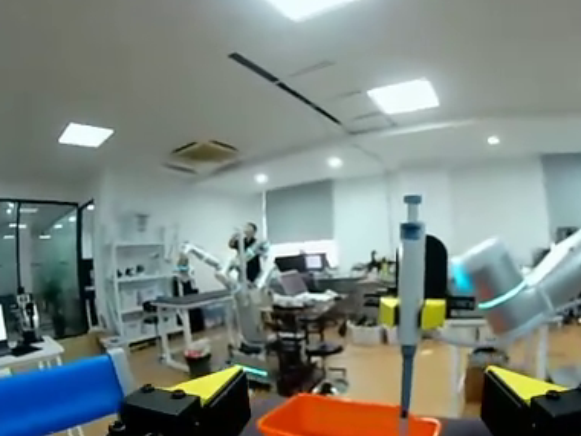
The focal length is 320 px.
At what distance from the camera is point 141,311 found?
13.934 feet

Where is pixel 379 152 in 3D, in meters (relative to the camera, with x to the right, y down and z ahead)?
(1.226, -0.943, 4.394)

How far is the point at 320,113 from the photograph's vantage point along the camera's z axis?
133.09 inches

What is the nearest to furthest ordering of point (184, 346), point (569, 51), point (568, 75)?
point (569, 51) < point (568, 75) < point (184, 346)

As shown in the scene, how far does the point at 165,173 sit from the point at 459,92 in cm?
432.9

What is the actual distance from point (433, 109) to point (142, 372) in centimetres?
424.3

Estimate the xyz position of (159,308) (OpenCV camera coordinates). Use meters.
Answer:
(-1.452, 0.914, 3.230)

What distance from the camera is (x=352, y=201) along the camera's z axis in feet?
18.789

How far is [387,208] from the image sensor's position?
533.8 centimetres

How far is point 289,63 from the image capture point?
2.393 meters

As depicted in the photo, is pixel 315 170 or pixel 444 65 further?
pixel 315 170

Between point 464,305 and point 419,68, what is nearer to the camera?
point 464,305

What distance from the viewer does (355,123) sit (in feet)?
11.916

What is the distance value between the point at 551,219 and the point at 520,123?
1.978m

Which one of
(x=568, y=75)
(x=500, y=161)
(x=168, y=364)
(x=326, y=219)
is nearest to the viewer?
(x=568, y=75)

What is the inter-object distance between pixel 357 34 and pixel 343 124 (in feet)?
5.648

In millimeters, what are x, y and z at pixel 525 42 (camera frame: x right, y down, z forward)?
(1638, -1417, 1709)

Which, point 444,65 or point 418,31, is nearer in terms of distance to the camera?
point 418,31

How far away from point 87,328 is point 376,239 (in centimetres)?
538.8

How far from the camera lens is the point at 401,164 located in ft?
16.665

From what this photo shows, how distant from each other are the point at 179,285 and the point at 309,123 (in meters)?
3.138

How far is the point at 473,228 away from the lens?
14.740 ft

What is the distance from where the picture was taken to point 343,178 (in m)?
5.880
